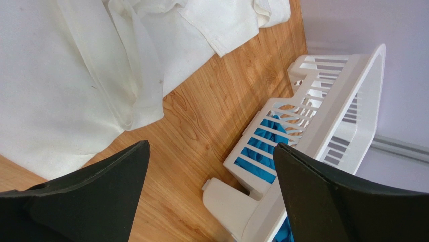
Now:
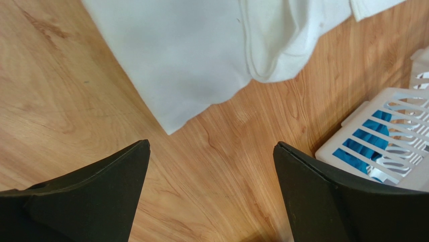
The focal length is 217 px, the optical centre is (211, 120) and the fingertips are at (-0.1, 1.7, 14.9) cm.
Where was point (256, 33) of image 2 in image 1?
[113, 93]
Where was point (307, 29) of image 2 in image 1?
[147, 88]
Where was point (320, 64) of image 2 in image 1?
[205, 92]
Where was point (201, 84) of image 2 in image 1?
[77, 141]
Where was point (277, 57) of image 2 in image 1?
[133, 111]
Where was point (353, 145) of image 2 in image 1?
[249, 152]
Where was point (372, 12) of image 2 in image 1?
[230, 49]
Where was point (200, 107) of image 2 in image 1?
[85, 157]
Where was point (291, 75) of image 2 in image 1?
[155, 119]
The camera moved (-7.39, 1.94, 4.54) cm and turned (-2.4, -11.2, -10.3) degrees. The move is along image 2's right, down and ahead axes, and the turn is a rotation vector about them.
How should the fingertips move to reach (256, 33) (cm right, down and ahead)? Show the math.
In image 1: (113, 93)
Lens distortion: small
With the camera's turn undone = (113, 93) rotated by (2.4, 11.2, 10.3) degrees = (166, 73)
Shift in x = 166 - 256 = -90 px
Pixels from centre = 166 - 211 = -45 px
Depth = (focal length * move right - pixels from centre * move ahead) / shift = (217 * (-7.39) - (-45) * 4.54) / (-90) = (-1603.63 - (-204.3)) / (-90) = -1399.33 / (-90) = 15.5 cm
Right of the camera = (x - centre x) * depth / focal length = (256 - 211) * 15.5 / 217 = 3.2 cm
Down from the camera = (y - centre y) * depth / focal length = (33 - 120) * 15.5 / 217 = -6.2 cm
Offset = (right, down, depth) - fingertips = (3.2, -6.2, 15.5) - (-0.1, 1.7, 14.9) = (3.3, -7.9, 0.6) cm
If I closed now, would that point be between the fingertips? no
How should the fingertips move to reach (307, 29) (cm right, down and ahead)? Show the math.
In image 1: (147, 88)
Lens distortion: small
With the camera's turn undone = (147, 88) rotated by (2.4, 11.2, 10.3) degrees = (198, 73)
Shift in x = 198 - 307 = -109 px
Pixels from centre = 198 - 211 = -13 px
Depth = (focal length * move right - pixels from centre * move ahead) / shift = (217 * (-7.39) - (-13) * 4.54) / (-109) = (-1603.63 - (-59.02)) / (-109) = -1544.61 / (-109) = 14.2 cm
Right of the camera = (x - centre x) * depth / focal length = (307 - 211) * 14.2 / 217 = 6.3 cm
Down from the camera = (y - centre y) * depth / focal length = (29 - 120) * 14.2 / 217 = -6.0 cm
Offset = (right, down, depth) - fingertips = (6.3, -6.0, 14.2) - (-0.1, 1.7, 14.9) = (6.4, -7.7, -0.7) cm
If I closed now, would that point be between the fingertips? no
